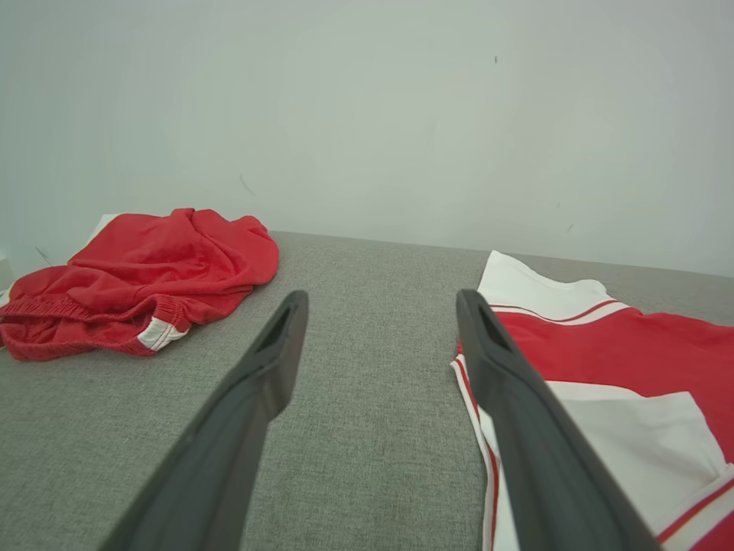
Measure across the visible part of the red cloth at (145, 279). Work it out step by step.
Real span ≈ 26.4 cm
Edges: (9, 351), (258, 221)
Span in pixels = √((258 − 9)² + (351 − 221)²) = 281 px
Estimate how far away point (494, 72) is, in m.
0.539
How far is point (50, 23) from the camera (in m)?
0.546
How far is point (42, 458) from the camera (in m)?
0.198
